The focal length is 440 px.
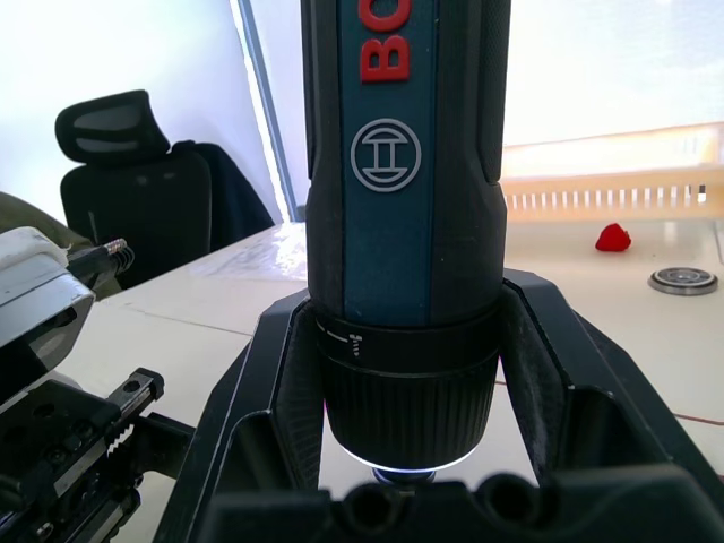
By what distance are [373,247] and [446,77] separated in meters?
0.028

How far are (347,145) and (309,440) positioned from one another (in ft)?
0.162

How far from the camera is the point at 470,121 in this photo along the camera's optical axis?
0.225 feet

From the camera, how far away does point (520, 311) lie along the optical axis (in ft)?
0.244

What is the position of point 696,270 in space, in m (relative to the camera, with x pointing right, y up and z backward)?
(0.289, -0.002, -0.375)

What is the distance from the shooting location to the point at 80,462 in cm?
12.8

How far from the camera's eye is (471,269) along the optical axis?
2.94 inches

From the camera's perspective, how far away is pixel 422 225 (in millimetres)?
71

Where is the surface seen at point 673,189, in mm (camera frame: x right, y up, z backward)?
(284, 72, -395)

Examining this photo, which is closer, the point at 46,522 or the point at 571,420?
the point at 571,420

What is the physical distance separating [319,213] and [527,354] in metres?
0.042

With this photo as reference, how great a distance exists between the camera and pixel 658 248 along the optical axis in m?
0.444

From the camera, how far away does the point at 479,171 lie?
0.071 meters

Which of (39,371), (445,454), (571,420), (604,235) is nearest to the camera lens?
(571,420)

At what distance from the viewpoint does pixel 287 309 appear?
8.1 centimetres

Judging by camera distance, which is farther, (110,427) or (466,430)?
(110,427)

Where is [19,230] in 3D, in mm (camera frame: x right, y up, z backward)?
(-86, 10, -110)

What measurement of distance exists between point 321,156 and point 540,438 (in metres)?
0.057

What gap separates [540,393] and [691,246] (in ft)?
1.581

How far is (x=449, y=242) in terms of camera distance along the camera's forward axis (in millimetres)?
72

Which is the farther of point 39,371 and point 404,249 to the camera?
point 39,371

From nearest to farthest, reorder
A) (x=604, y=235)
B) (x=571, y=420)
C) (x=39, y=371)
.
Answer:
1. (x=571, y=420)
2. (x=39, y=371)
3. (x=604, y=235)
